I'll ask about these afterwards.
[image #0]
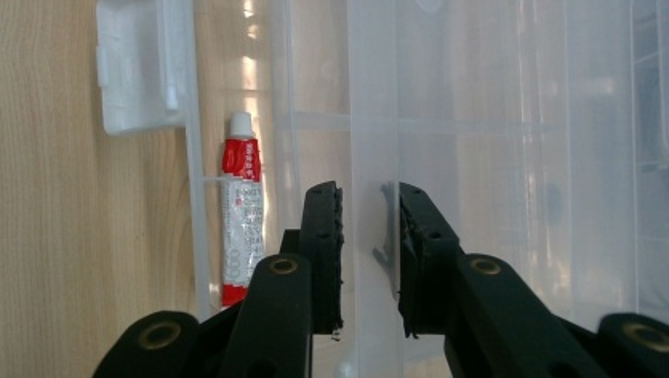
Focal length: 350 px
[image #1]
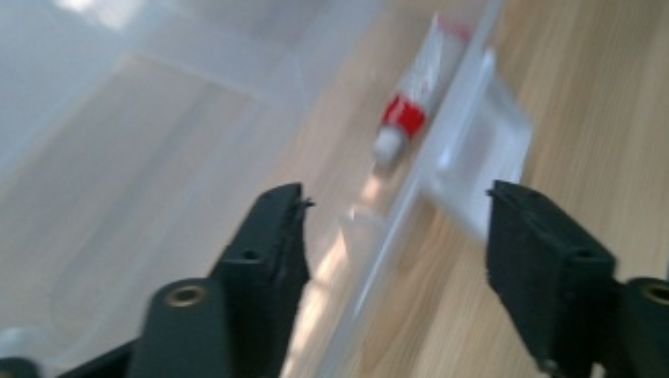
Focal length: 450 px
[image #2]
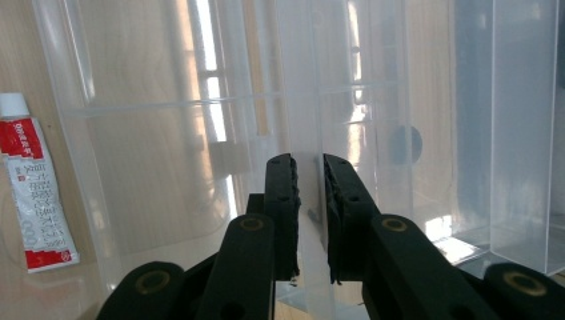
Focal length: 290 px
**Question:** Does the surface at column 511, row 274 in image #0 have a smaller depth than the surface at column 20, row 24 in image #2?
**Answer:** Yes

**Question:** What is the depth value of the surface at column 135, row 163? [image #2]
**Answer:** ~234 mm

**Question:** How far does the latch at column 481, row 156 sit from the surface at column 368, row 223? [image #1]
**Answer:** ~88 mm

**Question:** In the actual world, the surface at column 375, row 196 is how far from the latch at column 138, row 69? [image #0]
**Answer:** ~138 mm

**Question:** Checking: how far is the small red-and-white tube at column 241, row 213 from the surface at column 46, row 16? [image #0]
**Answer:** ~162 mm

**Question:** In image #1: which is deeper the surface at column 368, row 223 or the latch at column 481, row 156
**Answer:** The surface at column 368, row 223

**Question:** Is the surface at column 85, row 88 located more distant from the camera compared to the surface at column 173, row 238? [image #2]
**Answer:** No

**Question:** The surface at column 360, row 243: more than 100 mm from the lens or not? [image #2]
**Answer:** No

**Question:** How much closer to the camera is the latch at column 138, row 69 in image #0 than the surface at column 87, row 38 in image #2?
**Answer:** 47 mm

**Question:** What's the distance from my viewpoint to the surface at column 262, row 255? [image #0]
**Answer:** ~242 mm

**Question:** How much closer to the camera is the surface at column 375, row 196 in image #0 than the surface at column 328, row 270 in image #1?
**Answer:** 153 mm

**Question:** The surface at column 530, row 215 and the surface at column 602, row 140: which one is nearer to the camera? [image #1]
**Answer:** The surface at column 530, row 215

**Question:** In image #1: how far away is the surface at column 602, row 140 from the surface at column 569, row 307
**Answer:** ~244 mm

